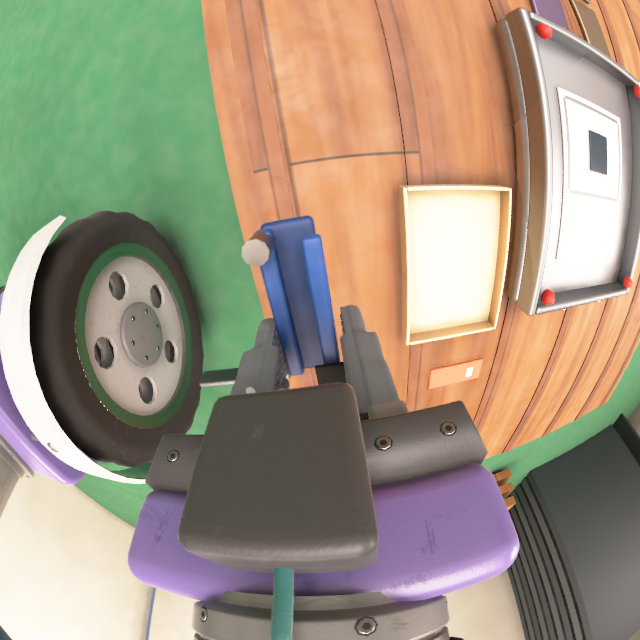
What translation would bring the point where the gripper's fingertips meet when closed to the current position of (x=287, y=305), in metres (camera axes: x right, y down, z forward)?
(-0.012, -0.014, -0.021)

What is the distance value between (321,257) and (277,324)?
0.148ft

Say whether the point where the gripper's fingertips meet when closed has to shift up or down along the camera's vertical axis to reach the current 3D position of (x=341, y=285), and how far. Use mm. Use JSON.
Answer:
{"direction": "up", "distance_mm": 45}

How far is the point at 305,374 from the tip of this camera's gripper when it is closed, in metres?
0.208

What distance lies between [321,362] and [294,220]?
0.084 m

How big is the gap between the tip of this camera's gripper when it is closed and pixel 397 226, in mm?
169

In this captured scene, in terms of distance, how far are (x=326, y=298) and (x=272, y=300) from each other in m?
0.028

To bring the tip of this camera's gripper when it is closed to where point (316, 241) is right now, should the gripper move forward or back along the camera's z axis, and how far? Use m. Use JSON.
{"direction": "back", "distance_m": 0.047}

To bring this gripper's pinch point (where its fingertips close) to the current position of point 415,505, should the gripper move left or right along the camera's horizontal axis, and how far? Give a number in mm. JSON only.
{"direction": "right", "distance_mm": 25}

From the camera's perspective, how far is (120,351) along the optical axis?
261 mm

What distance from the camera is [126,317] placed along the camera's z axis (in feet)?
0.894

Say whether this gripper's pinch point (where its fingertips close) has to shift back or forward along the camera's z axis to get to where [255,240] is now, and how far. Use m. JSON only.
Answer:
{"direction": "back", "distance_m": 0.053}

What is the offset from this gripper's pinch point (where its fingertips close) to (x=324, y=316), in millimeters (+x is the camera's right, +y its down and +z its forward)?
(6, -9, -29)

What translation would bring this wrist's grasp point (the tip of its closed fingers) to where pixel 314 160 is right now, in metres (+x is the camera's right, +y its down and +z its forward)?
(-0.001, -0.157, 0.069)

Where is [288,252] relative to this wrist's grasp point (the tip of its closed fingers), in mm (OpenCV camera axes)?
(-11, -39, -30)

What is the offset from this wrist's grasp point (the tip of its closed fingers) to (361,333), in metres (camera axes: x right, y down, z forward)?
(0.023, -0.001, -0.035)

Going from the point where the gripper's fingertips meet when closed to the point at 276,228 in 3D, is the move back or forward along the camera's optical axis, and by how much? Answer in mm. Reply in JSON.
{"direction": "back", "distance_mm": 36}

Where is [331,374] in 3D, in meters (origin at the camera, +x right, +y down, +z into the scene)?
(0.006, 0.029, 0.141)

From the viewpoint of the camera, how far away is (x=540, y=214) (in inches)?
8.01

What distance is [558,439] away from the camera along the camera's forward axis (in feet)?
2.980
